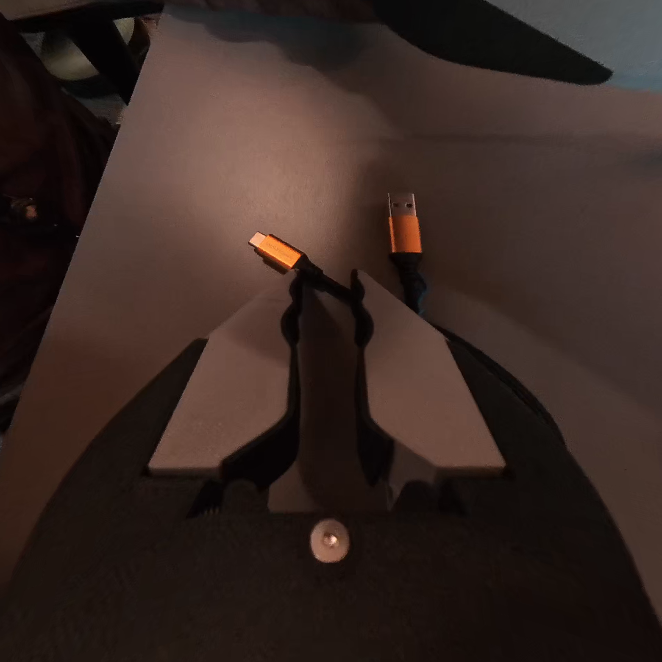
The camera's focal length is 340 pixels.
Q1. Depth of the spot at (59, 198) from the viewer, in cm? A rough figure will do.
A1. 26 cm

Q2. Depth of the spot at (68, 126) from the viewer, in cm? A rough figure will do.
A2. 27 cm

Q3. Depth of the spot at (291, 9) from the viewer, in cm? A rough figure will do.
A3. 17 cm

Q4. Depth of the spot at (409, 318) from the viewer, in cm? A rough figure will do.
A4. 10 cm

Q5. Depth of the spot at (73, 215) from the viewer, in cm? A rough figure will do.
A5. 27 cm

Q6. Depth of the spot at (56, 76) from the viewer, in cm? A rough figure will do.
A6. 108 cm

